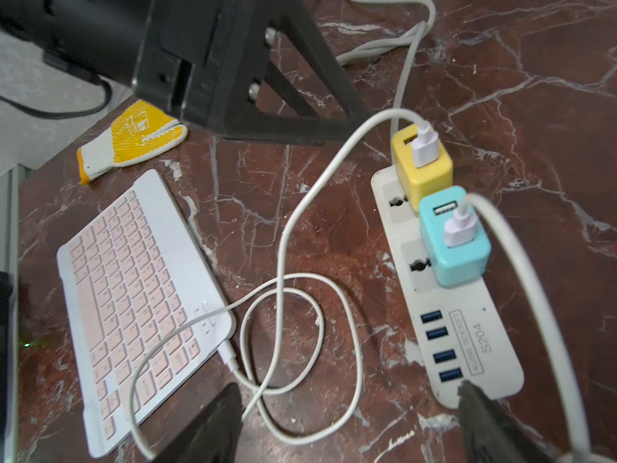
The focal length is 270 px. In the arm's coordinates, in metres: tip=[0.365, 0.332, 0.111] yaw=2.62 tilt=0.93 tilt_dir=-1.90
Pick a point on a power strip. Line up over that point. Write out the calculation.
Power strip: pixel (465, 345)
Going straight down, the gripper lands at: (387, 386)
Offset right in the image ≈ 0.050 m
Offset up in the image ≈ 0.021 m
Image right, in the arm's axes = (cos(yaw), sin(yaw)) = (cos(2.62), sin(2.62)) = (-0.867, 0.498)
Image up, in the arm's axes = (-sin(yaw), cos(yaw)) = (-0.498, -0.867)
Move = offset right * image right + offset up * image up = 0.050 * (-0.867, 0.498) + 0.021 * (-0.498, -0.867) = (-0.054, 0.007) m
New position = tip + move = (0.365, 0.332) + (-0.054, 0.007) = (0.311, 0.339) m
Length of the move = sqrt((-0.054)^2 + 0.007^2) = 0.054 m
Lined up before moving (within 0.02 m)? 0.054 >= 0.02, so no
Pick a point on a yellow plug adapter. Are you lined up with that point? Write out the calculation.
Yellow plug adapter: pixel (428, 179)
Going straight down, the gripper lands at: (387, 386)
Offset right in the image ≈ 0.037 m
Offset up in the image ≈ 0.100 m
Image right, in the arm's axes = (cos(yaw), sin(yaw)) = (cos(2.62), sin(2.62)) = (-0.867, 0.498)
Image up, in the arm's axes = (-sin(yaw), cos(yaw)) = (-0.498, -0.867)
Move = offset right * image right + offset up * image up = 0.037 * (-0.867, 0.498) + 0.100 * (-0.498, -0.867) = (-0.082, -0.068) m
New position = tip + move = (0.365, 0.332) + (-0.082, -0.068) = (0.283, 0.264) m
Length of the move = sqrt((-0.082)^2 + (-0.068)^2) = 0.107 m
Lined up (within 0.02 m)? 0.107 >= 0.02, so no
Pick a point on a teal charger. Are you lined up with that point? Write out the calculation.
Teal charger: pixel (457, 263)
Going straight down, the gripper lands at: (387, 386)
Offset right in the image ≈ 0.047 m
Offset up in the image ≈ 0.053 m
Image right, in the arm's axes = (cos(yaw), sin(yaw)) = (cos(2.62), sin(2.62)) = (-0.867, 0.498)
Image up, in the arm's axes = (-sin(yaw), cos(yaw)) = (-0.498, -0.867)
Move = offset right * image right + offset up * image up = 0.047 * (-0.867, 0.498) + 0.053 * (-0.498, -0.867) = (-0.067, -0.023) m
New position = tip + move = (0.365, 0.332) + (-0.067, -0.023) = (0.298, 0.309) m
Length of the move = sqrt((-0.067)^2 + (-0.023)^2) = 0.071 m
Lined up (within 0.02 m)? 0.071 >= 0.02, so no
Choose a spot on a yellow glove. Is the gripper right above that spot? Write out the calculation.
Yellow glove: pixel (143, 132)
Going straight down, the gripper lands at: (387, 386)
Offset right in the image ≈ -0.319 m
Offset up in the image ≈ 0.287 m
Image right, in the arm's axes = (cos(yaw), sin(yaw)) = (cos(2.62), sin(2.62)) = (-0.867, 0.498)
Image up, in the arm's axes = (-sin(yaw), cos(yaw)) = (-0.498, -0.867)
Move = offset right * image right + offset up * image up = -0.319 * (-0.867, 0.498) + 0.287 * (-0.498, -0.867) = (0.134, -0.408) m
New position = tip + move = (0.365, 0.332) + (0.134, -0.408) = (0.499, -0.076) m
Length of the move = sqrt(0.134^2 + (-0.408)^2) = 0.429 m
Lined up (within 0.02 m)? 0.429 >= 0.02, so no
